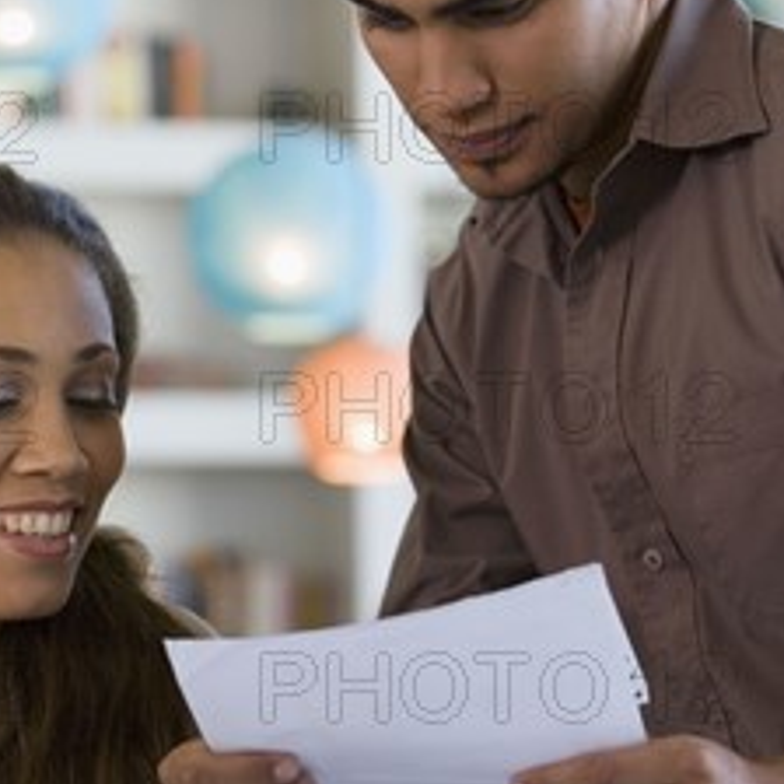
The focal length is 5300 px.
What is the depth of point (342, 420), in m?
8.346
